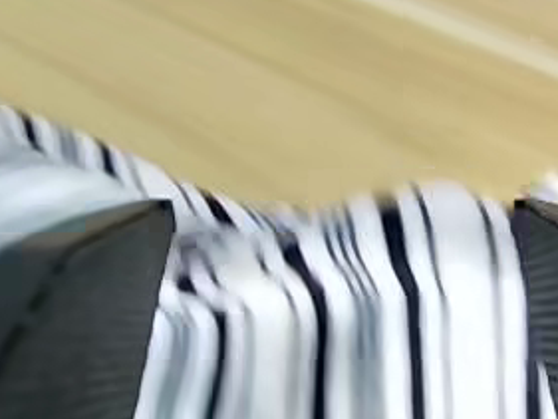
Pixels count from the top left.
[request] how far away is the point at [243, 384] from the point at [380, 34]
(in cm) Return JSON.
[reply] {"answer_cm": 15.4}
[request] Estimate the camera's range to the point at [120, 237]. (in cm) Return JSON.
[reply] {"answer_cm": 8.3}
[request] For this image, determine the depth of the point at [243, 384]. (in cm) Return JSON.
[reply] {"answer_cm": 16.1}
